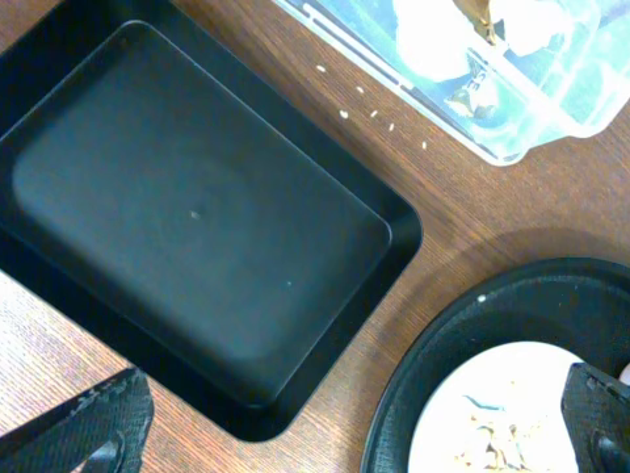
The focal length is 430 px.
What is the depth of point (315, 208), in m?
0.32
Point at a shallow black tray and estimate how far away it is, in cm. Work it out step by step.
Position in the image: (147, 188)
Edges: (76, 319), (255, 76)
Apparent size = √((255 − 76)² + (319 − 76)²) = 302 px
Physical size ≈ 20.2 cm
Distance = focal length × physical size / apparent size = 430 × 20.2 / 302 = 28.8 cm
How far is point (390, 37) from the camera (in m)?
0.34
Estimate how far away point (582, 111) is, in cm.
28.7
